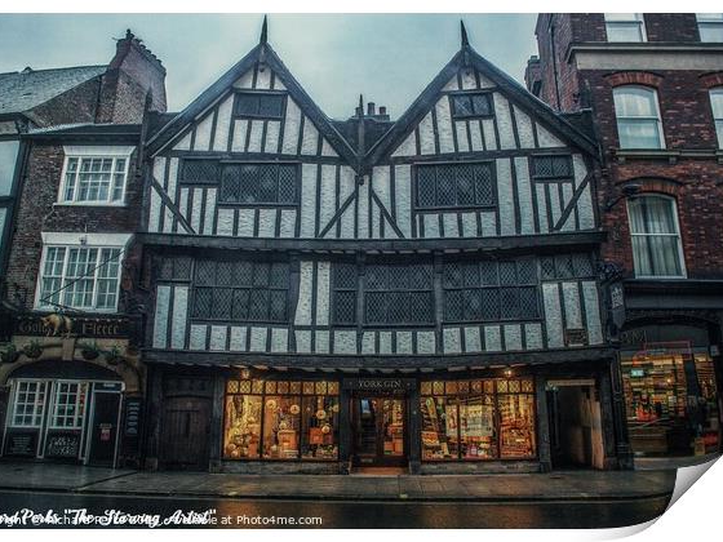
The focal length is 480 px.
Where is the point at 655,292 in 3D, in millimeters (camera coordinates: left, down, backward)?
(-5407, 393, -8971)

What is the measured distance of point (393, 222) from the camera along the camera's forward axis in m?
9.32

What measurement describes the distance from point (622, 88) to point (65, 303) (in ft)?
37.8

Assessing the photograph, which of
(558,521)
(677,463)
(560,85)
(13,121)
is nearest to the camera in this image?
(558,521)

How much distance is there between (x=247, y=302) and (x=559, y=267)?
6.00 meters

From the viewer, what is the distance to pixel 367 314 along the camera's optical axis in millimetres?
9122

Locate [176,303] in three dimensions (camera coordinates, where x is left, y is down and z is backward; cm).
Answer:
(353, 63, -907)

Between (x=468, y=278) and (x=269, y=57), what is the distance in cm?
598

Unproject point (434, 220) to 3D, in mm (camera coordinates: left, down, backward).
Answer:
(-1417, -992, -9385)

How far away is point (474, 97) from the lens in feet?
32.3

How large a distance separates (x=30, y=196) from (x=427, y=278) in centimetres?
775

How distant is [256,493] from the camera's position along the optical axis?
698 cm

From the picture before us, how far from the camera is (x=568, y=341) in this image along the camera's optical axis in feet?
29.6

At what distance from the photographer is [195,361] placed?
29.0 ft

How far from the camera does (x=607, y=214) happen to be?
9237mm

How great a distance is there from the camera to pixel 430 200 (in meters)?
9.47

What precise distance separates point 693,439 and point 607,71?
698 cm

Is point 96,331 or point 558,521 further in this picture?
point 96,331

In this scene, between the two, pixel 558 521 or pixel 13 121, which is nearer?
pixel 558 521

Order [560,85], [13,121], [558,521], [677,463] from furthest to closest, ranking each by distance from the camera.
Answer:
[560,85] → [13,121] → [677,463] → [558,521]

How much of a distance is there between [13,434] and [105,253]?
363 centimetres

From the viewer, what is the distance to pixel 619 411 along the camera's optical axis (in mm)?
8886

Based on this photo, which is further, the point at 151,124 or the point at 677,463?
the point at 151,124
